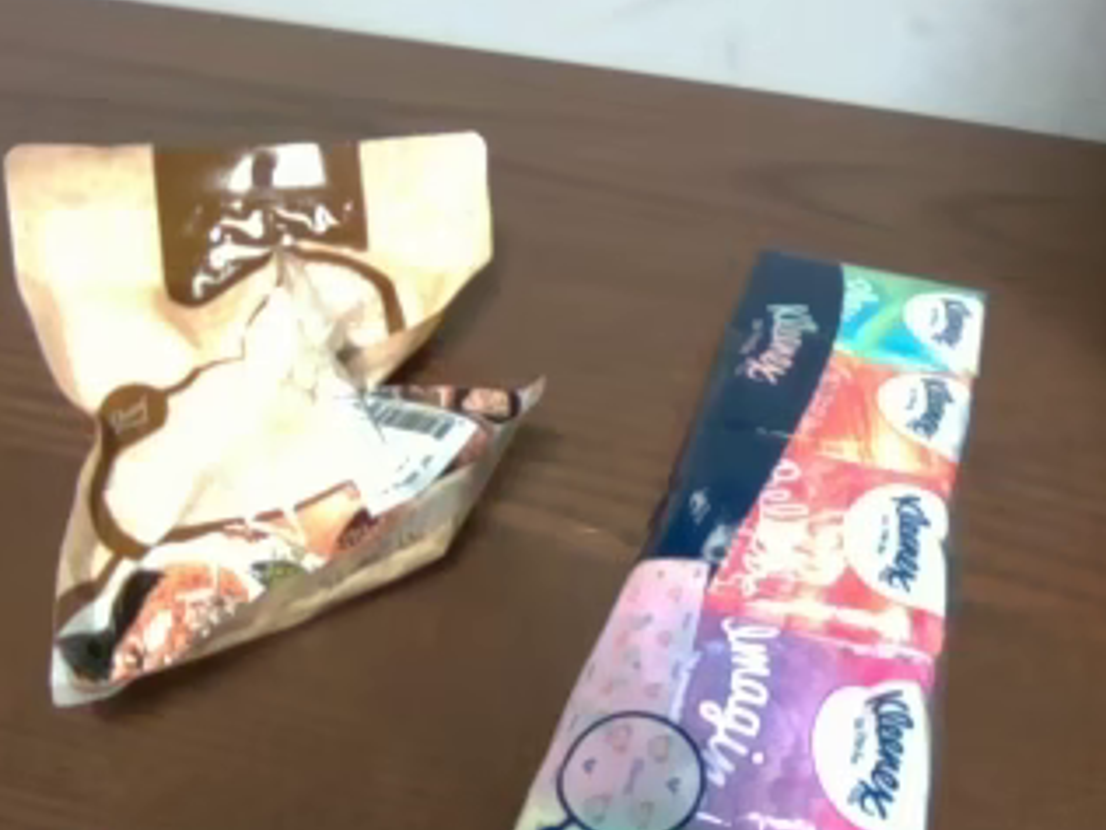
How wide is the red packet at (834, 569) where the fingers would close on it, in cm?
4.5 cm

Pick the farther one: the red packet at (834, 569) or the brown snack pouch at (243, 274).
the brown snack pouch

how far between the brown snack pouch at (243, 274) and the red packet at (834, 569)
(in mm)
243 mm

